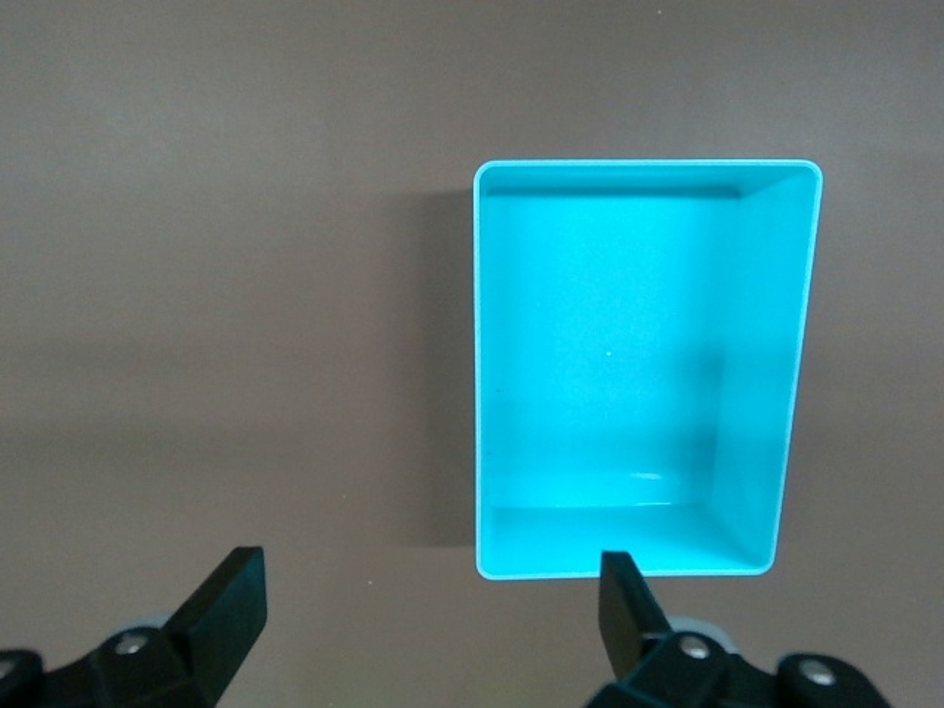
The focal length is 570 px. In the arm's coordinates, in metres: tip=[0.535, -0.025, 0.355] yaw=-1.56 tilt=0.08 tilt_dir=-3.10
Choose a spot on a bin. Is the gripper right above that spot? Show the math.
Bin: pixel (642, 370)
Spot straight below the gripper: (458, 344)
Gap right in the image ≈ 0.166 m
Gap up in the image ≈ -0.026 m
Image right, in the arm's axes = (cos(yaw), sin(yaw)) = (cos(-1.56), sin(-1.56)) = (0.011, -1.000)
Image up, in the arm's axes = (-sin(yaw), cos(yaw)) = (1.000, 0.011)
Move = gap right × image right + gap up × image up = 0.166 × (0.011, -1.000) + (-0.026) × (1.000, 0.011) = (-0.024, -0.166) m
Goal = tip + move = (0.535, -0.025) + (-0.024, -0.166) = (0.511, -0.191) m
Distance to move = √((-0.024)² + (-0.166)²) = 0.168 m
Lined up (within 0.02 m)? 0.168 ≥ 0.02, so no
